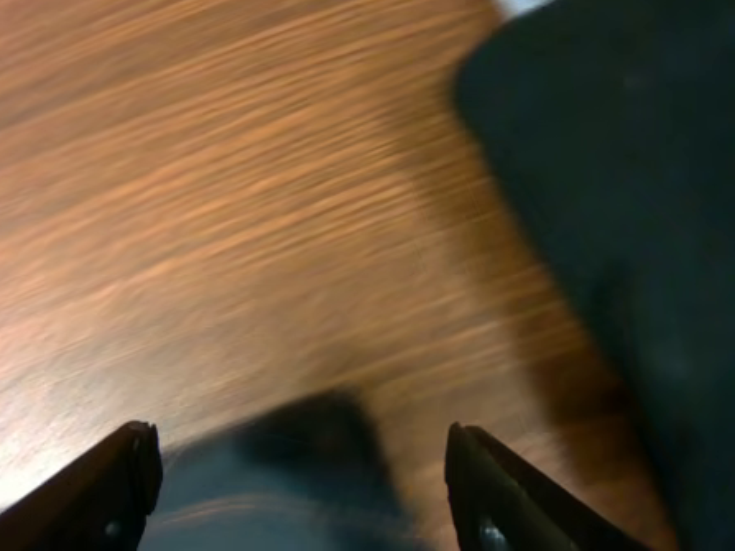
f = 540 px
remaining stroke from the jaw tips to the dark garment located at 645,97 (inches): 2.4
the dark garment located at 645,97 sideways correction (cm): right by 8.3
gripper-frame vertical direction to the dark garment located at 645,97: up
